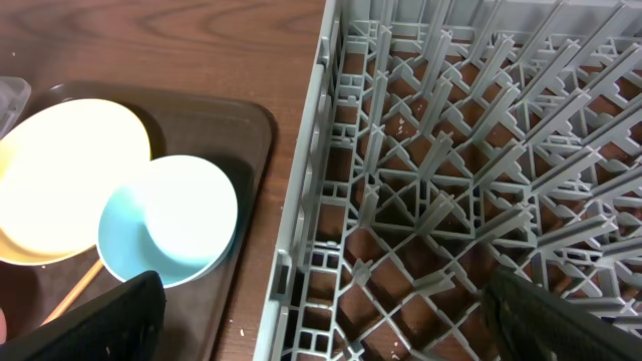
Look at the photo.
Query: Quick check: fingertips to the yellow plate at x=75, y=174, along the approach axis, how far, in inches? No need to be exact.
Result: ~10 in
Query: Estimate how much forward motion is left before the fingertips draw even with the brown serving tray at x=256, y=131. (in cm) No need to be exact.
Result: ~28 cm
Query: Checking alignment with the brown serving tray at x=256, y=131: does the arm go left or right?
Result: Left
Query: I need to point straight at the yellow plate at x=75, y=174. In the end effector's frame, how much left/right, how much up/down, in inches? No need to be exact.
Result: Left by 11 in, down by 3 in
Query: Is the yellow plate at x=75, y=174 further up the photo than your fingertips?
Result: Yes
